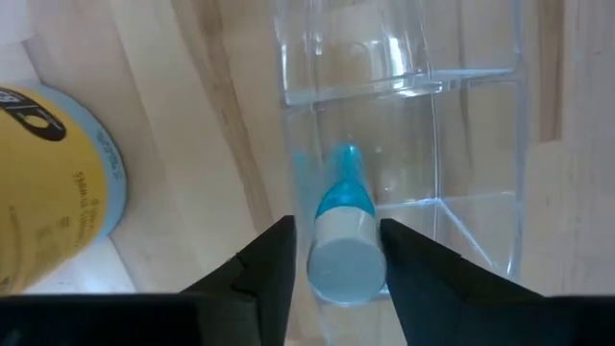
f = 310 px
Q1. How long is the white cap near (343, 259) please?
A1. 0.027 m

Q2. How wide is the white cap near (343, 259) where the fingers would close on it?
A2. 0.019 m

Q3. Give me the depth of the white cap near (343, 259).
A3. 0.081 m

